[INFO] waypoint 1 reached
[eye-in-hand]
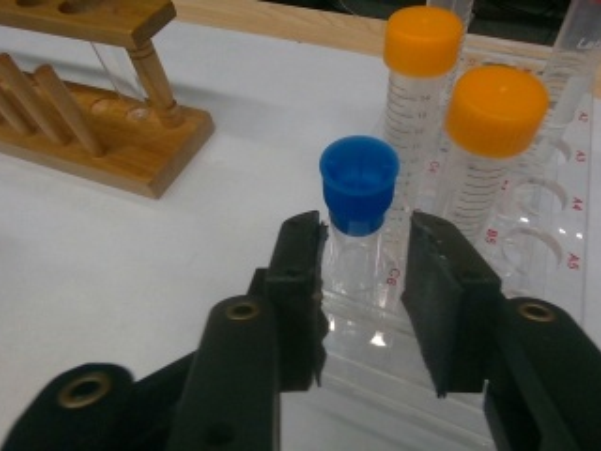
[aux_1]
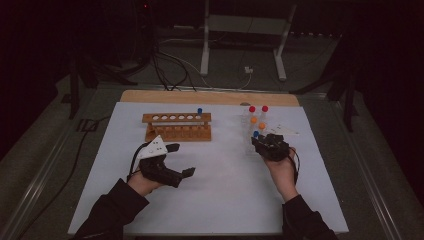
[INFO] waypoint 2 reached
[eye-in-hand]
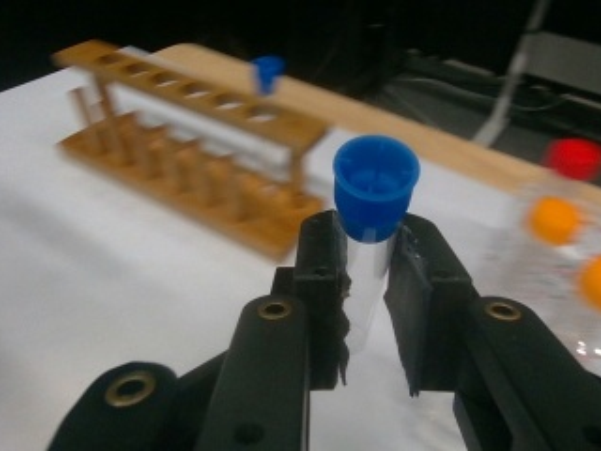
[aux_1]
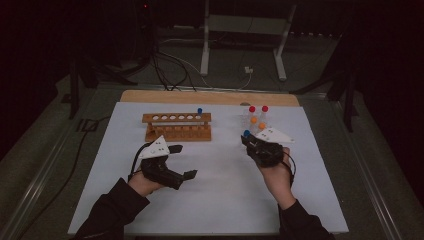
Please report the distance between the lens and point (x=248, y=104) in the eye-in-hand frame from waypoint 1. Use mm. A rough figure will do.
295 mm
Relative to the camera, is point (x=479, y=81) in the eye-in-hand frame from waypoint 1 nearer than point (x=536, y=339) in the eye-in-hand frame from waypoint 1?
no
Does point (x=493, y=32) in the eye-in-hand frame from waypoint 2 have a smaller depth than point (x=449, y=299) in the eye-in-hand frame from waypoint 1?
no
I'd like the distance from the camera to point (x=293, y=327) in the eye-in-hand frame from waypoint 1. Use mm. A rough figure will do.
77 mm
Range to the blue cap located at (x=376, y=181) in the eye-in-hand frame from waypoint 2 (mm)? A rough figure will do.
71 mm
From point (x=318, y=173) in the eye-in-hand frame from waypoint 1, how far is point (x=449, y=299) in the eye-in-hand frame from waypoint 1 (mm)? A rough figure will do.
177 mm
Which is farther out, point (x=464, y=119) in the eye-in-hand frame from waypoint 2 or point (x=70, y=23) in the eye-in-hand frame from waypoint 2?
point (x=464, y=119) in the eye-in-hand frame from waypoint 2
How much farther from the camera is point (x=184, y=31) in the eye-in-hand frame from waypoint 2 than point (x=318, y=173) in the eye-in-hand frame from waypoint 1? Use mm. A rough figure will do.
1226 mm
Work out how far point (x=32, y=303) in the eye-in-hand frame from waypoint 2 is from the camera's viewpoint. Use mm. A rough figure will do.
271 mm
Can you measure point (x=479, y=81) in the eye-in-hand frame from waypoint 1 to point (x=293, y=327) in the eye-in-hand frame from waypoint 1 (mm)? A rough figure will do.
68 mm
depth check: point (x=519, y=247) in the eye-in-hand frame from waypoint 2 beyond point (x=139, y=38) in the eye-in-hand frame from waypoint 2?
no
